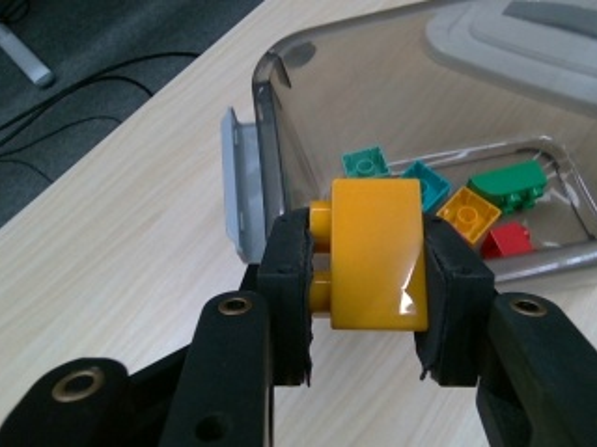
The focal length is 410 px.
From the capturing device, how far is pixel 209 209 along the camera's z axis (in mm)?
348

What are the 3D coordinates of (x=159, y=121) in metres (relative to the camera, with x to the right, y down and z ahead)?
(-0.136, -0.100, 0.407)

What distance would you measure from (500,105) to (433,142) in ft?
0.181

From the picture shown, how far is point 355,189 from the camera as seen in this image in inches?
3.81

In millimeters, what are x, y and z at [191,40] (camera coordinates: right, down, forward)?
(-379, -655, 1463)

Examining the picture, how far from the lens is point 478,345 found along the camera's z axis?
0.249 ft

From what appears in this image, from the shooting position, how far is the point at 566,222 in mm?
282

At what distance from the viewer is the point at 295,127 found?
0.263m

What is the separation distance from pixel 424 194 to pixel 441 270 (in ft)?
0.719

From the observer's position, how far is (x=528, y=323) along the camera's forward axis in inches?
2.49

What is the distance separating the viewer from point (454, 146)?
322mm

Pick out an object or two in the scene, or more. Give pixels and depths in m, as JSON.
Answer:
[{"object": "orange brick", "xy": [375, 252], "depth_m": 0.092}]

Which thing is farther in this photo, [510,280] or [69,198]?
[69,198]

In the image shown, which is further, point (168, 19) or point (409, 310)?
point (168, 19)

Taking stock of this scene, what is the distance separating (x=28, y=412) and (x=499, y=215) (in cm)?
27.5

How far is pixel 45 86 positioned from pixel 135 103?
387 millimetres

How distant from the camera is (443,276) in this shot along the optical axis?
7.7 cm

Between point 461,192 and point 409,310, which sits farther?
point 461,192
